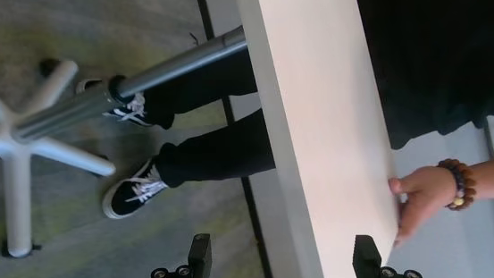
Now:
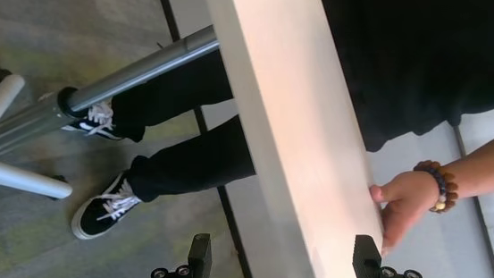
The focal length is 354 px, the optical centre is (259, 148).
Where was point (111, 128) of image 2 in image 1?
[142, 115]
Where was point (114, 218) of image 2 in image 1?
[142, 201]
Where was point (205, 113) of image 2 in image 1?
[233, 104]
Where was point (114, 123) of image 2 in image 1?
[146, 111]
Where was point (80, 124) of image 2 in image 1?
[115, 110]
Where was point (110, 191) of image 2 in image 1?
[139, 175]
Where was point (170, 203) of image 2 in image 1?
[194, 190]
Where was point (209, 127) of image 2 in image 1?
[236, 118]
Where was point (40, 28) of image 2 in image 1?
[81, 16]
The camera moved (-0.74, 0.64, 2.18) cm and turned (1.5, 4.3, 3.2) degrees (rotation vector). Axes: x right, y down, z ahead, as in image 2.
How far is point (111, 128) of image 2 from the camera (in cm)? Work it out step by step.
Same point in image 1: (142, 115)
Lens distortion: small
Without the rotation = (142, 115) rotated by (-1.5, -4.3, -3.2) degrees = (111, 131)
Parallax in y = 131 - 128 = 3 px, too small to triangulate
Estimated depth ~ 103.6 cm
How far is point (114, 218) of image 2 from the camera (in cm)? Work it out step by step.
Same point in image 1: (142, 201)
Lens distortion: small
Without the rotation = (142, 201) rotated by (-1.5, -4.3, -3.2) degrees = (115, 220)
Parallax in y = 220 - 218 = 2 px, too small to triangulate
Estimated depth ~ 99.9 cm
